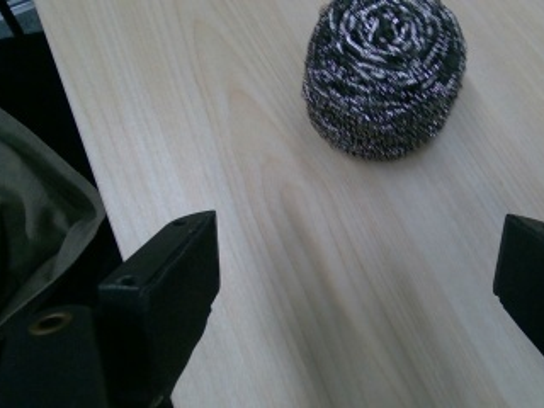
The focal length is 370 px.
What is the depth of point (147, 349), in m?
0.064
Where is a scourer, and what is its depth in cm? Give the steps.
Location: (383, 77)
Edges: (305, 80), (461, 80)
Size in pixels = 461 - 305 = 156 px
True size ≈ 5.4 cm
Depth = focal length · true size / size in pixels = 370 · 5.4 / 156 = 12.8 cm
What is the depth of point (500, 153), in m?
0.153
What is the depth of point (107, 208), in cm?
15.4
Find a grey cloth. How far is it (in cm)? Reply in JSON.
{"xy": [12, 221], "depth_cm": 24.3}
